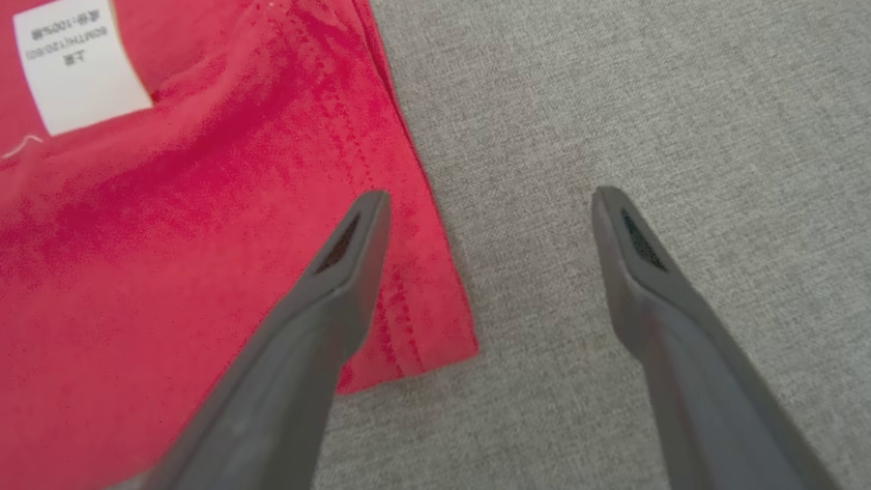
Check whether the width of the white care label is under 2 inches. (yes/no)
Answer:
yes
